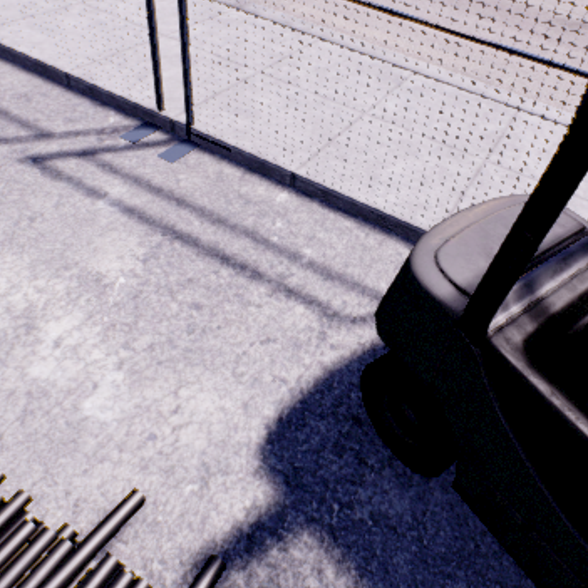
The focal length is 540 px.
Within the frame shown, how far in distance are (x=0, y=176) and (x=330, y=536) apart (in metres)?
3.44

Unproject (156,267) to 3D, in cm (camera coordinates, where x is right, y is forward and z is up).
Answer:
(-88, 369, 20)

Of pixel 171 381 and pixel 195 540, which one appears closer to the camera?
pixel 195 540

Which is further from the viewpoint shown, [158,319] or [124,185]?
[124,185]

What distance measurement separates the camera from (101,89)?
4.93 meters

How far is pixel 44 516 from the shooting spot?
105 inches

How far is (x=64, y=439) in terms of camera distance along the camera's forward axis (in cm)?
291

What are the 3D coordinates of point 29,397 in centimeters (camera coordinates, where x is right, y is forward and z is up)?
(-132, 304, -49)

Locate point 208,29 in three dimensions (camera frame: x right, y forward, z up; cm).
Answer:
(-98, 599, 307)

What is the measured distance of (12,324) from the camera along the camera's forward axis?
3337 millimetres

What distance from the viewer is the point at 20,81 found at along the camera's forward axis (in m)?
5.15

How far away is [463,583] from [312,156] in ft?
10.3

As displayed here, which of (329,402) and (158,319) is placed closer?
(329,402)

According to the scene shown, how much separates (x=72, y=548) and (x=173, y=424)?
26.0 inches

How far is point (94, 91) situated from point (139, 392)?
3222 mm

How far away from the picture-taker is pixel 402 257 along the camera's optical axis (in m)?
3.88

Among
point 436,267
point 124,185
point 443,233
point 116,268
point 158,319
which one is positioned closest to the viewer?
point 436,267

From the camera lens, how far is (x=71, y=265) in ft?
12.0

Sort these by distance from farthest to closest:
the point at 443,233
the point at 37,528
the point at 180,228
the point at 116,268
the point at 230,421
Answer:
the point at 180,228 > the point at 116,268 > the point at 230,421 > the point at 37,528 > the point at 443,233

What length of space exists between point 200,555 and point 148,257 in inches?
74.2

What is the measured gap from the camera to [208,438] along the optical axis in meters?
2.93

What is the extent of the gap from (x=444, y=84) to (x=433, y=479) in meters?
4.36

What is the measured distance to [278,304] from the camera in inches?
139
